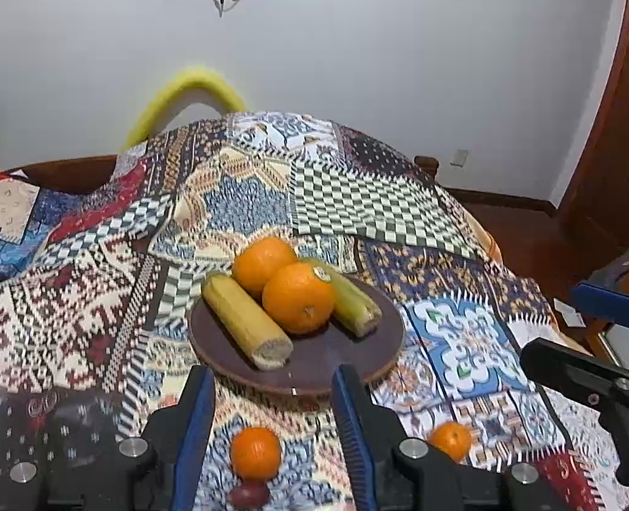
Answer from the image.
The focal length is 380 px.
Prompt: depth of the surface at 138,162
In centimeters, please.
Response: about 62.5 centimeters

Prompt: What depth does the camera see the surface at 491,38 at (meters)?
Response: about 1.398 meters

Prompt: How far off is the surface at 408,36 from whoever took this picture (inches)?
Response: about 53.2 inches

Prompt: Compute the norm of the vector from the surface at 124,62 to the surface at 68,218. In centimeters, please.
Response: about 96.5 centimeters

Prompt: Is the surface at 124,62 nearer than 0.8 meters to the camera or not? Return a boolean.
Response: false

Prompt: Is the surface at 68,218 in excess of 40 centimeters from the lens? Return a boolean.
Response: true

